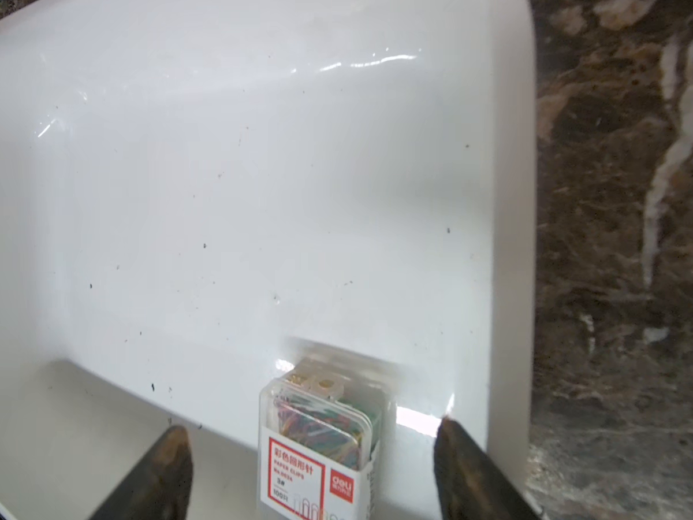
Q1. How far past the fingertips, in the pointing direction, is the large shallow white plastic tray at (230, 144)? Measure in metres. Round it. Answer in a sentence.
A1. Depth-wise, along the approach, the large shallow white plastic tray at (230, 144) lies in front of the fingers by 0.13 m.

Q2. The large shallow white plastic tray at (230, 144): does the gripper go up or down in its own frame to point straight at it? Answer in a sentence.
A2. To aim directly at the large shallow white plastic tray at (230, 144), the end effector must shift, in its own frame, up.

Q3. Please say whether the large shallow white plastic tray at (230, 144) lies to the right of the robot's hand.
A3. nope

